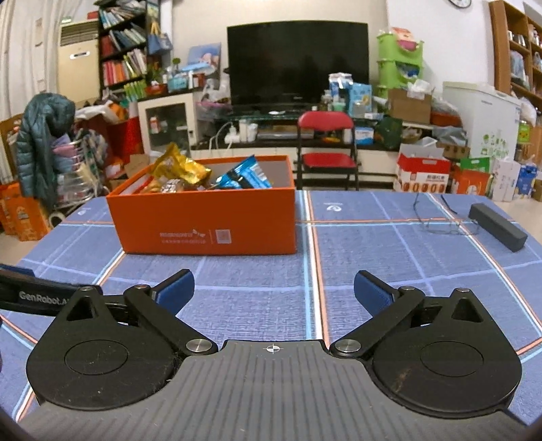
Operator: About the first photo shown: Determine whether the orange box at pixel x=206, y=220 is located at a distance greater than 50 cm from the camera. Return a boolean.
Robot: false
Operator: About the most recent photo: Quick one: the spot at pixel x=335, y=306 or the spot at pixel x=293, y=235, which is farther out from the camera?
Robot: The spot at pixel x=293, y=235 sits farther back.
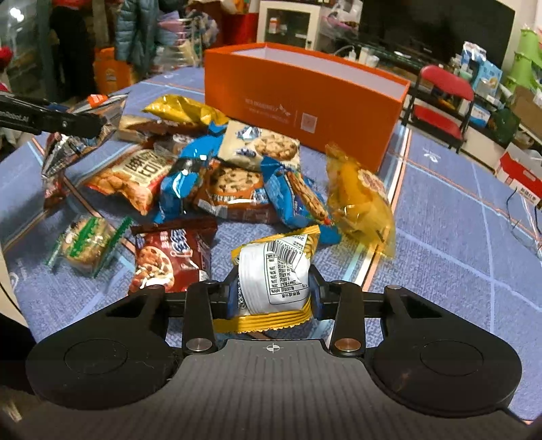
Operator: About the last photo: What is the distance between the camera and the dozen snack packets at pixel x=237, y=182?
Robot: It's about 22.5 cm away.
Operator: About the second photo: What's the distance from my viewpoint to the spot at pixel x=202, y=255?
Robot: 17.0 cm from the camera.
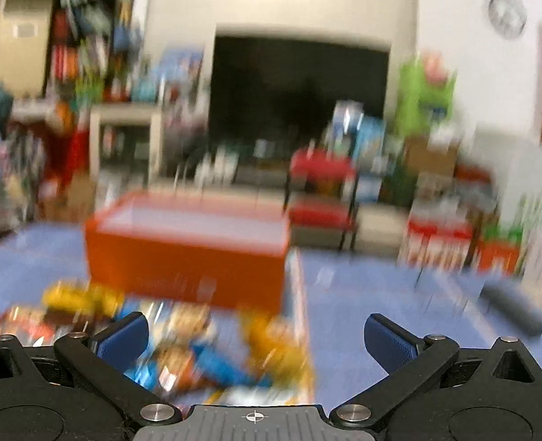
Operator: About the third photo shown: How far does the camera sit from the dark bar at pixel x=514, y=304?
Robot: The dark bar at pixel x=514, y=304 sits about 46.6 cm away.
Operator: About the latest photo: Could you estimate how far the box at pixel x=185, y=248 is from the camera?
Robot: Its depth is about 39.4 cm.
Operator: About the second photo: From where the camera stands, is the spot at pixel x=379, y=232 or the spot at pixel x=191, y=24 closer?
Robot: The spot at pixel x=379, y=232, I think.
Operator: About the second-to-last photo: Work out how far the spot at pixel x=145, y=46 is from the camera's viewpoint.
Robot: Its depth is about 106.8 cm.
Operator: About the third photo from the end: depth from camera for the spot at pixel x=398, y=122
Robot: Its depth is about 131.7 cm.
